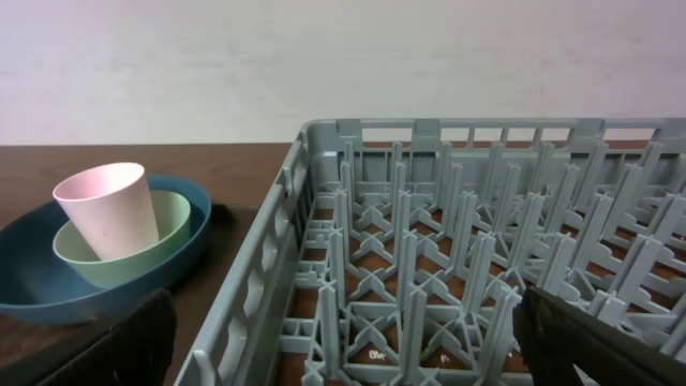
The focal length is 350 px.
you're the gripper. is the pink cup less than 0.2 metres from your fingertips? No
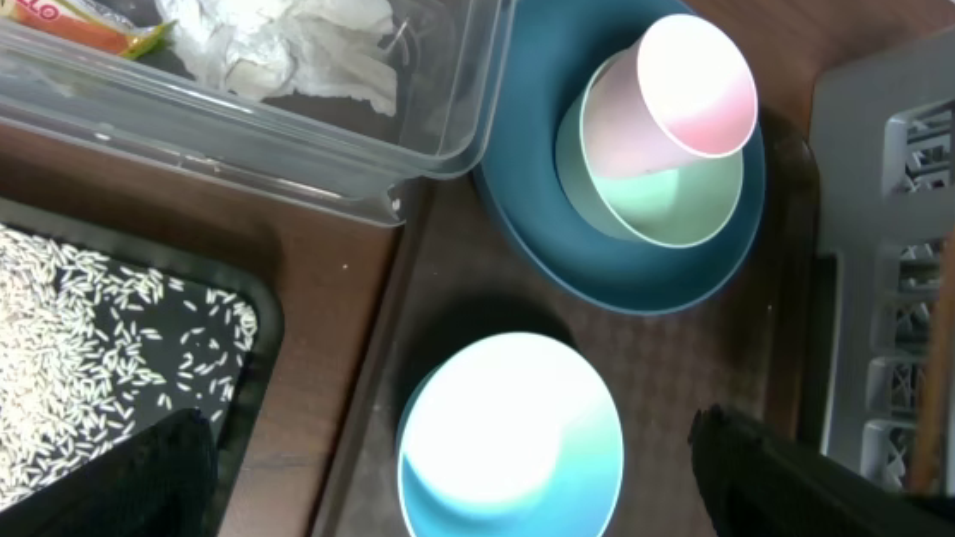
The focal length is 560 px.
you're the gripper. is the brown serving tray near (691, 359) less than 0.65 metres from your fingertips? Yes
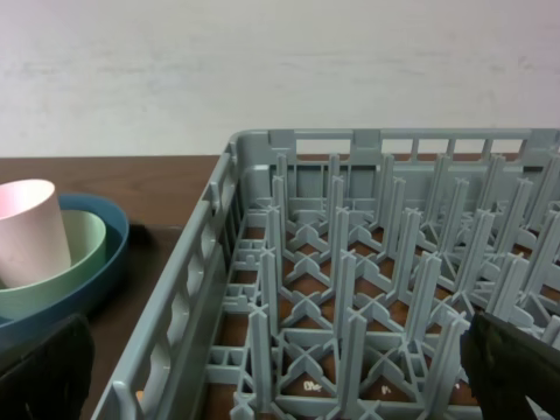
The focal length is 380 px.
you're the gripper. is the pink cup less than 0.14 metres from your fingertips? No
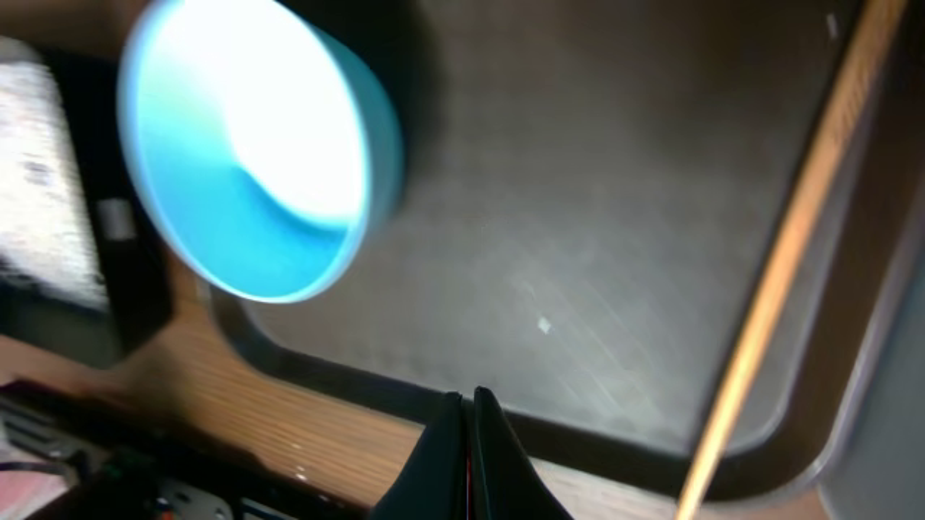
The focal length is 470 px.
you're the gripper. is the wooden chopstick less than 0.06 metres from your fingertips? No
